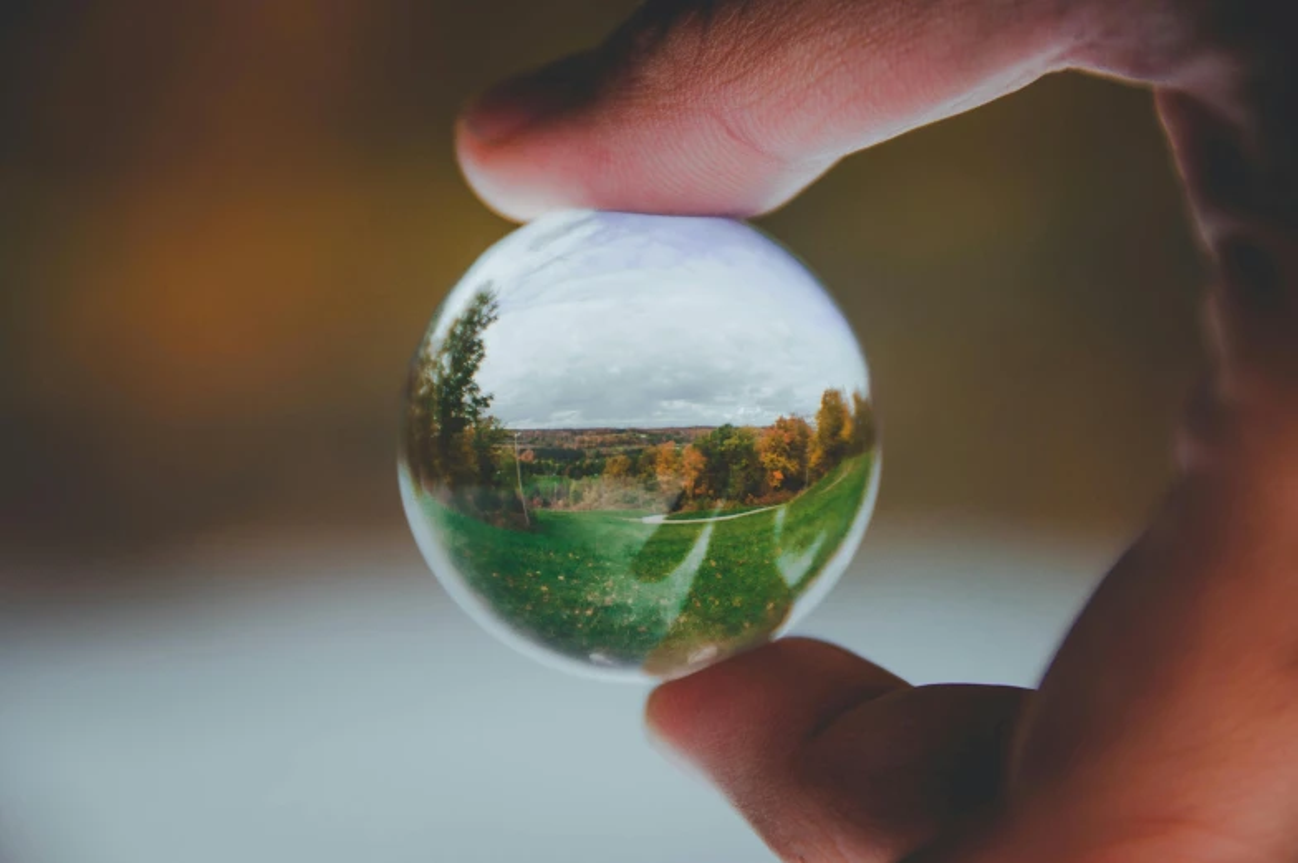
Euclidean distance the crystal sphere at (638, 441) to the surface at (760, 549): 17 mm
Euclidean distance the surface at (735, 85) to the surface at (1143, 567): 64 mm
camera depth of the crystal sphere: 127 mm
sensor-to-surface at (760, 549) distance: 131 mm
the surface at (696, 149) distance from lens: 138 mm
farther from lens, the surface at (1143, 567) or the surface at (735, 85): the surface at (735, 85)
